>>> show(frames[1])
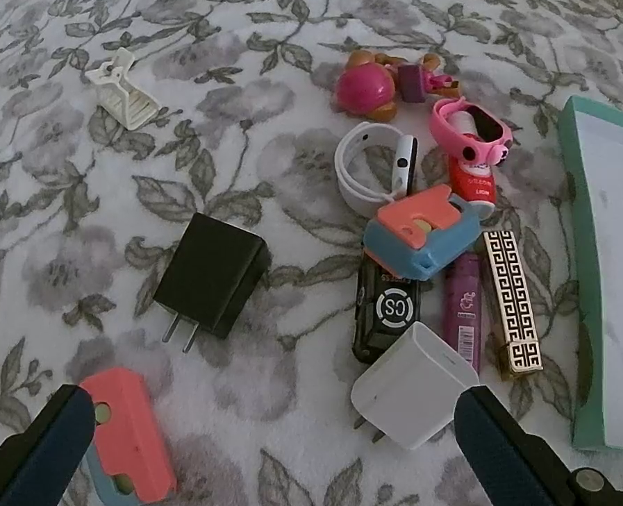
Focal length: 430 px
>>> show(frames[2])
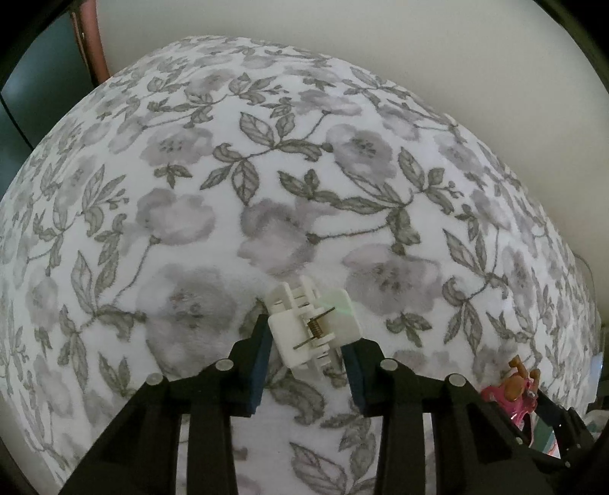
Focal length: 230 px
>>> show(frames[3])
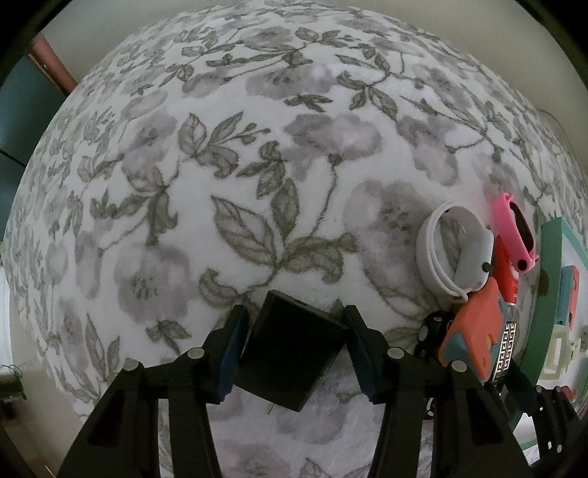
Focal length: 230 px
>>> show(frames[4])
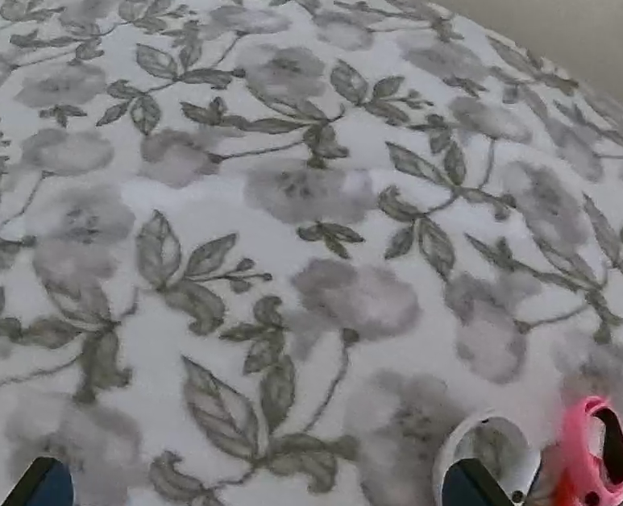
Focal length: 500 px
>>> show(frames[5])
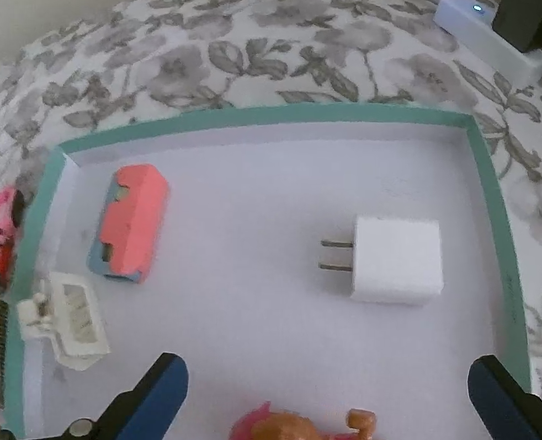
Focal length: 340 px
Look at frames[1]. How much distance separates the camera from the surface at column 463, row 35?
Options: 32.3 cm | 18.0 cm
32.3 cm
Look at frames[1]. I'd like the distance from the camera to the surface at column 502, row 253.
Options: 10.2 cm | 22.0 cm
22.0 cm
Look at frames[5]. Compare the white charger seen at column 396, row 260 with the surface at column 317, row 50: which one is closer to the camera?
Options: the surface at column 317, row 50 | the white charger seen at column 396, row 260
the white charger seen at column 396, row 260
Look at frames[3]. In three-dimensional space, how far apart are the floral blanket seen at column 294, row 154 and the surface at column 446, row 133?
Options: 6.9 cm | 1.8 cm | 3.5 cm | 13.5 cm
13.5 cm
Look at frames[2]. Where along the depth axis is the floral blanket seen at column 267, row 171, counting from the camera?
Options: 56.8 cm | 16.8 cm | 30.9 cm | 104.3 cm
16.8 cm
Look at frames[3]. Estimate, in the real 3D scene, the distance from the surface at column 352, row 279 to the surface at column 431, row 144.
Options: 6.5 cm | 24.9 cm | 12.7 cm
12.7 cm
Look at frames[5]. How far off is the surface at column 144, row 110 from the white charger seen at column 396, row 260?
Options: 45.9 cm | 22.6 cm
22.6 cm
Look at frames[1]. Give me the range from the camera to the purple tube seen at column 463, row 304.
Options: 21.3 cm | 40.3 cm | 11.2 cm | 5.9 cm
21.3 cm
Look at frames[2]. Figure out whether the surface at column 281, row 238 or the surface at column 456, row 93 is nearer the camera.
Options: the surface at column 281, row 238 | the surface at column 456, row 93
the surface at column 281, row 238
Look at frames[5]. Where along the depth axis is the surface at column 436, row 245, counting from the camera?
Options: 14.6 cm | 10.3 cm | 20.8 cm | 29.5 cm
14.6 cm
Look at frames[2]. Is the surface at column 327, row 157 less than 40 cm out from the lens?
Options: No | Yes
Yes
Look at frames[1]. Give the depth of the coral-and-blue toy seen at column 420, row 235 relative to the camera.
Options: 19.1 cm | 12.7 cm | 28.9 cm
19.1 cm
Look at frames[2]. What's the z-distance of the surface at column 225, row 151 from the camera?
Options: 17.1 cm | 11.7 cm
17.1 cm
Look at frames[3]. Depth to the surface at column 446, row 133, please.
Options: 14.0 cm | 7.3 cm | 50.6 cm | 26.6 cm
14.0 cm
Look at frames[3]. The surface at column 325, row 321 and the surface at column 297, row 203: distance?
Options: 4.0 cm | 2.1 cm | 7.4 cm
7.4 cm
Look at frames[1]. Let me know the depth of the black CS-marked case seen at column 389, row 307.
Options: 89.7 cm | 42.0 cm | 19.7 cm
19.7 cm
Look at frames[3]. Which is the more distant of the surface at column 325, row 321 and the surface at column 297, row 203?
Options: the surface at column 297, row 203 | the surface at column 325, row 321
the surface at column 297, row 203
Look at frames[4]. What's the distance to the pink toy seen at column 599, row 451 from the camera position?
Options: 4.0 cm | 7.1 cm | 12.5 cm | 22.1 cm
22.1 cm
